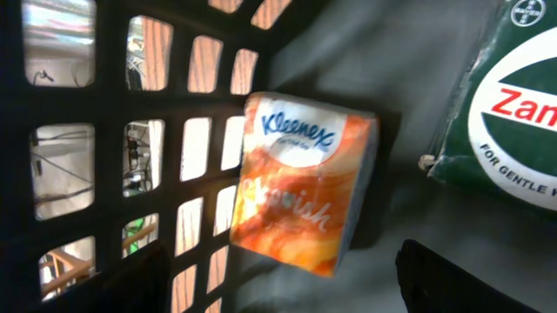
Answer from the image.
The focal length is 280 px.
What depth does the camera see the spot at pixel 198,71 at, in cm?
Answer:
It's roughly 10.1 centimeters from the lens.
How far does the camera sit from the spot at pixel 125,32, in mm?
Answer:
That's 76 millimeters.
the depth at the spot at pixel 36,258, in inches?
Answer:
2.9 inches from the camera.
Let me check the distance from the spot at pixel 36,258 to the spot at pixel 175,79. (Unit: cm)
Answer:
Estimated: 6.4 centimeters.
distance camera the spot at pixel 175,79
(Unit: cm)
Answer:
It's 9.4 centimeters away.
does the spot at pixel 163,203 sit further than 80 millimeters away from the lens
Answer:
Yes
